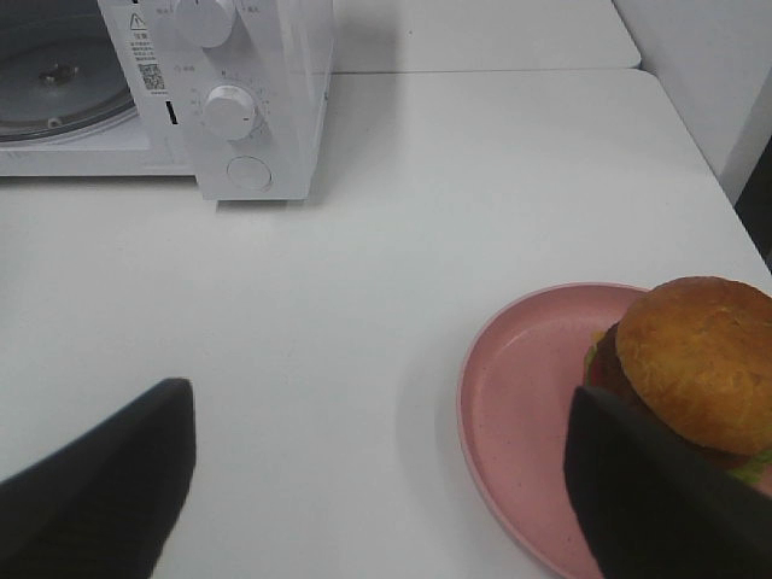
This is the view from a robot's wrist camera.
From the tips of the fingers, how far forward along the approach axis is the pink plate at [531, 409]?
21.5 cm.
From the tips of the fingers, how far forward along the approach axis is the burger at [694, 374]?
14.8 cm.
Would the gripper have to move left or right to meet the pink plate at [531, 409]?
Right.
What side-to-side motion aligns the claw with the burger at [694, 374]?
Right 14.0 cm.
